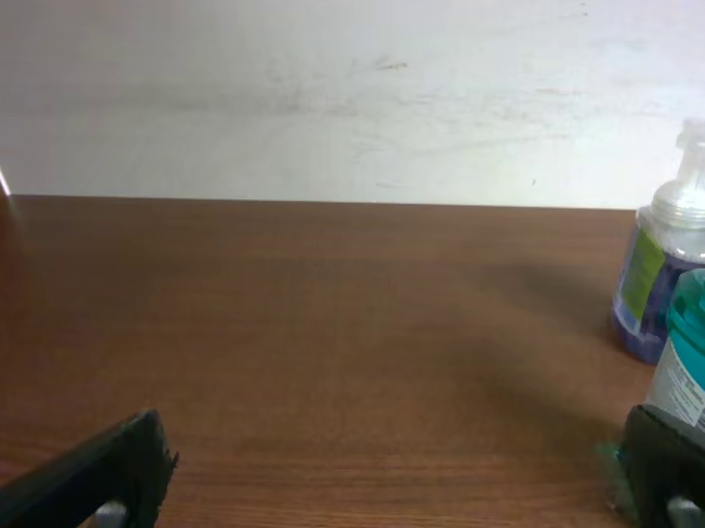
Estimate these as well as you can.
distance pixel (22, 179) and pixel (294, 236)
A: 224 mm
B: 120 mm
C: 418 mm
C: 418 mm

I need the depth offset of pixel (294, 236) relative to pixel (312, 471), please.
A: 276 mm
B: 138 mm
C: 34 mm
D: 69 mm
A: 276 mm

I wonder if pixel (235, 289) is further away from the camera than pixel (350, 38).
A: No
B: Yes
A: No

Say whether pixel (326, 462) sits closer to the lens than pixel (22, 179) does.
A: No
B: Yes
B: Yes

In the actual world, pixel (350, 38) is how far from pixel (197, 445)?
A: 199 mm
B: 670 mm
C: 447 mm
D: 298 mm
C: 447 mm

I'd like the distance from the camera to pixel (197, 445).
A: 308 mm
B: 156 mm
A: 308 mm

How far do you reckon pixel (312, 471) is from pixel (235, 289)?
A: 110 mm
B: 223 mm
B: 223 mm

